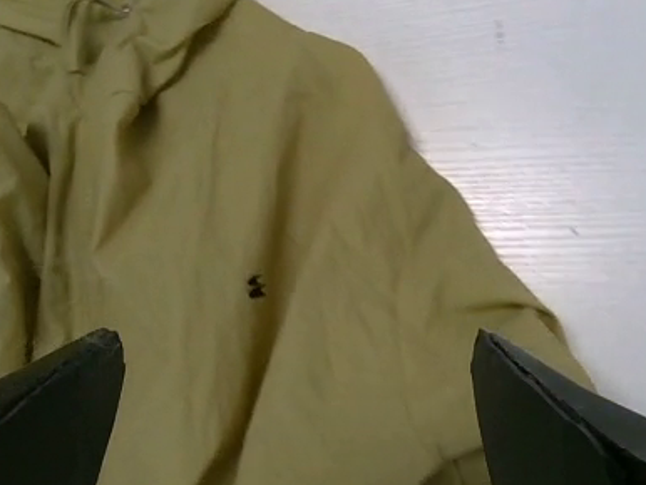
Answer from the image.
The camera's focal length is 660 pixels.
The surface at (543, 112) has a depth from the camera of 0.337 m.
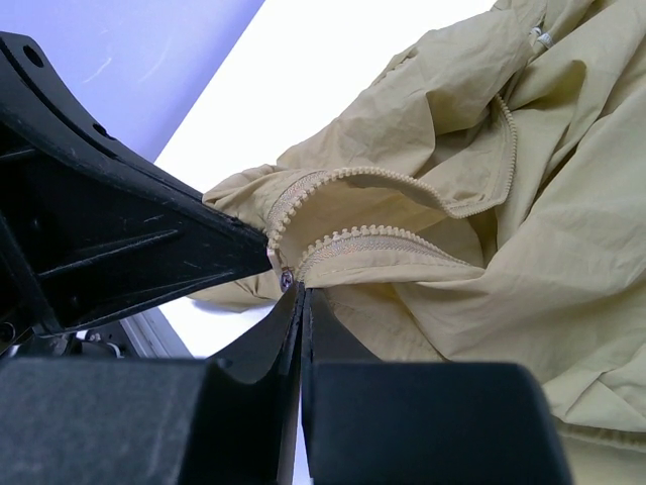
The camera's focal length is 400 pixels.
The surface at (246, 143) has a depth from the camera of 0.538 m.
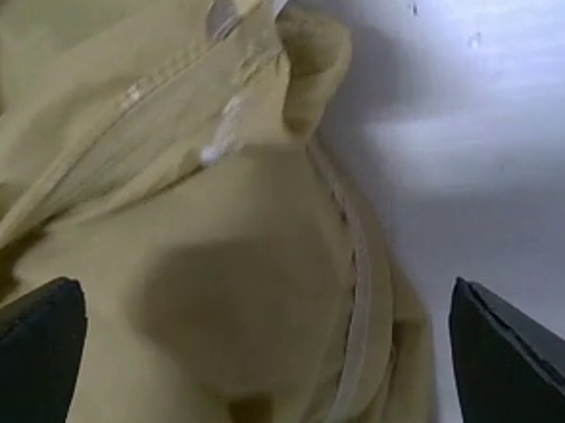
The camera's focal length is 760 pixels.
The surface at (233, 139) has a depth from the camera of 0.166 m.
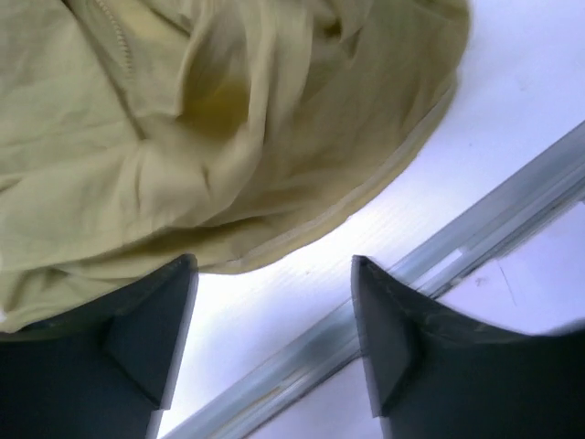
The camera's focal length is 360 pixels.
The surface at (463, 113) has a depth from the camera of 0.293 m.
